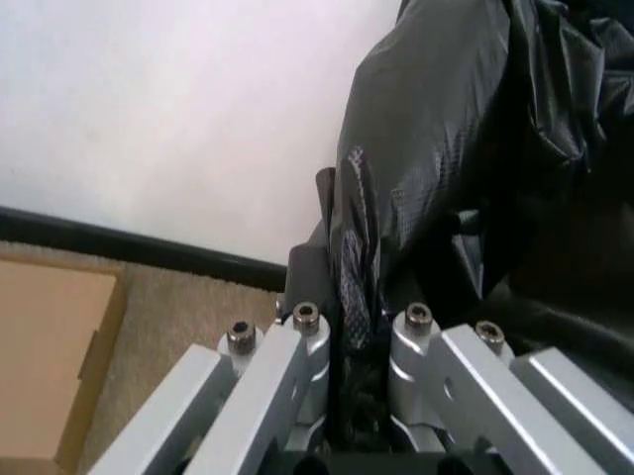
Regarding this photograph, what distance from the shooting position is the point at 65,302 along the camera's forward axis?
0.420 m

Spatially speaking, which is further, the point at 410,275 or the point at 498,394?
the point at 410,275

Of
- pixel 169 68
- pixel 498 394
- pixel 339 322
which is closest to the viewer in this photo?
pixel 498 394

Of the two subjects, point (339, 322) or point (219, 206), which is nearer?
point (339, 322)

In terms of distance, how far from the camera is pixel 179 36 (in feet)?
1.064

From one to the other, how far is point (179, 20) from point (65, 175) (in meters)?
0.254

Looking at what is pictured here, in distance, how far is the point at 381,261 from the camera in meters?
0.101

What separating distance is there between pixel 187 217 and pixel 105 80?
0.563 feet

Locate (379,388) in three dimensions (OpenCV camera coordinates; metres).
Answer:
(0.020, 0.035, 0.099)

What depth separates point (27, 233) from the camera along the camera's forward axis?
47.8 cm

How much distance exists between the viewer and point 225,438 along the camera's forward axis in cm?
6.0

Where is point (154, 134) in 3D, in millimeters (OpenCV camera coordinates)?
(-198, -95, 393)

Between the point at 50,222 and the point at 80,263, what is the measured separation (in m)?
0.077

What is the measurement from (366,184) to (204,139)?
13.26 inches

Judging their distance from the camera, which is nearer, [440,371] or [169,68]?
[440,371]

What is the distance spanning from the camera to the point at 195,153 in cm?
41.1

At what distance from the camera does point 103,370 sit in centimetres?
42.6

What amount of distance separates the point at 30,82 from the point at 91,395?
286 mm

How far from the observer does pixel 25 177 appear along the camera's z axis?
433 millimetres

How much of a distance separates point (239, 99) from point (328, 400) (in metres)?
0.322

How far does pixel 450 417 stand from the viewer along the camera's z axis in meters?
0.080

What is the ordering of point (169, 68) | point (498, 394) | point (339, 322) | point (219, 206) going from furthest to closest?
1. point (219, 206)
2. point (169, 68)
3. point (339, 322)
4. point (498, 394)

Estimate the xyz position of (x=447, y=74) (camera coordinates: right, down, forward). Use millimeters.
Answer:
(50, -46, 120)
